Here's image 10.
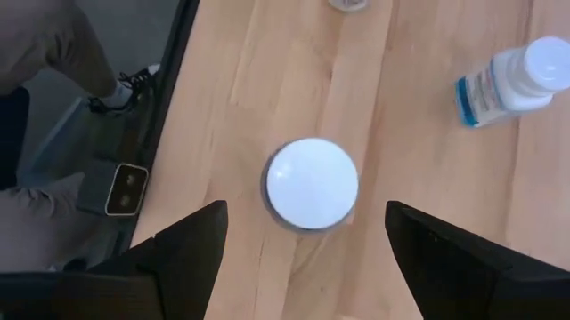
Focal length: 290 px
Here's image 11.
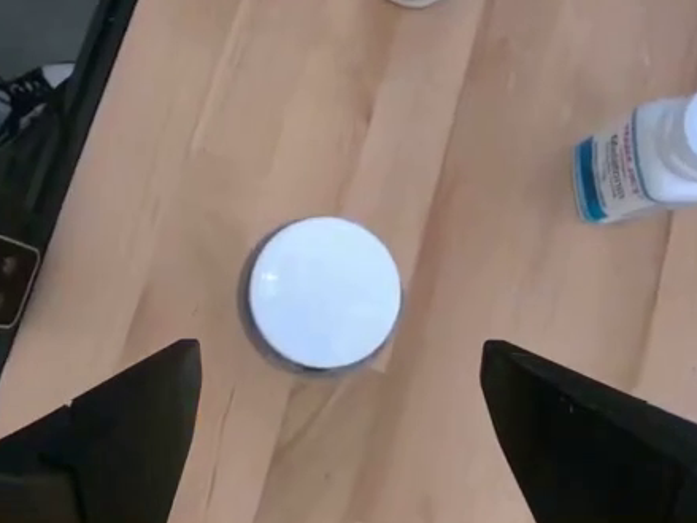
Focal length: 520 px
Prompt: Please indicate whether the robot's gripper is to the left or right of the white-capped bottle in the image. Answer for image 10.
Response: left

